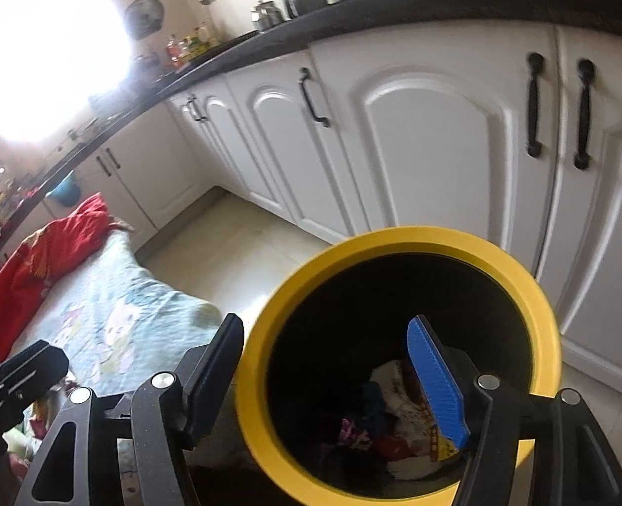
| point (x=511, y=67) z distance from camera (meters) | 0.232 |
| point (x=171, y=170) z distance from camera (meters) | 1.504 |
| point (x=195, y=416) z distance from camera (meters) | 0.070 |
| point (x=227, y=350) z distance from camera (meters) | 0.101 |
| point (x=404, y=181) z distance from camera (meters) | 0.517 |
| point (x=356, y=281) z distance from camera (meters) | 0.336 |
